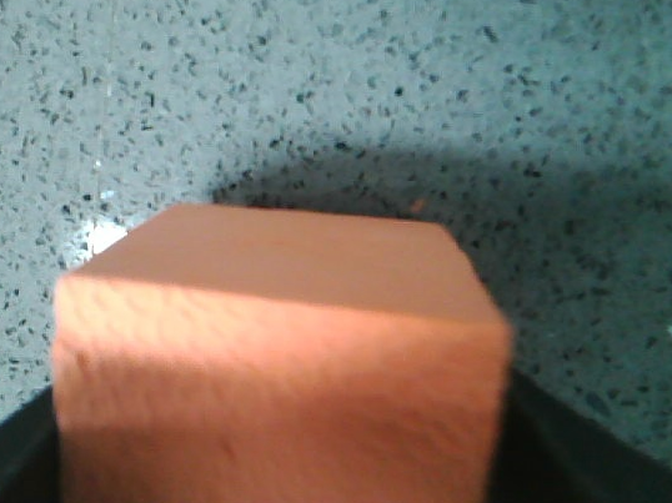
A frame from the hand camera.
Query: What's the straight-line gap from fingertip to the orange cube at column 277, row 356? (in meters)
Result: 0.036
